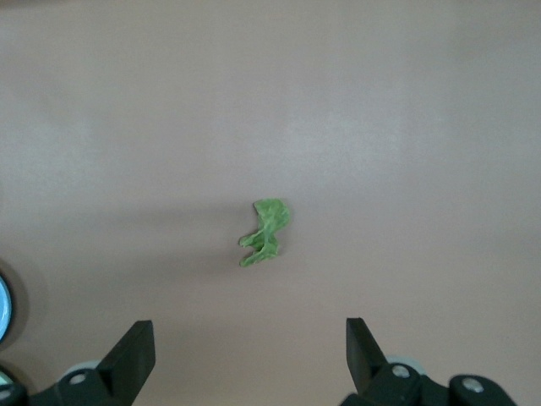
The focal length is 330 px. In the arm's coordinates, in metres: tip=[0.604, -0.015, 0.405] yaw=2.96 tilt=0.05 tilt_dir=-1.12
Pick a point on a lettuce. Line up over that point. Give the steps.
Lettuce: at (266, 233)
Where the gripper would land: (270, 220)
Gap right in the picture ≈ -0.007 m
Gap up in the picture ≈ -0.021 m
Picture right, in the arm's axes = (cos(yaw), sin(yaw)) = (cos(2.96), sin(2.96)) = (-0.984, 0.181)
Picture up, in the arm's axes = (-sin(yaw), cos(yaw)) = (-0.181, -0.984)
Move = gap right × picture right + gap up × picture up = -0.007 × (-0.984, 0.181) + (-0.021) × (-0.181, -0.984) = (0.011, 0.019) m
Goal = tip + move = (0.604, -0.015) + (0.011, 0.019) = (0.615, 0.004) m
Length of the move = √(0.011² + 0.019²) = 0.022 m
Already lined up (within 0.02 m)? 0.022 ≥ 0.02, so no
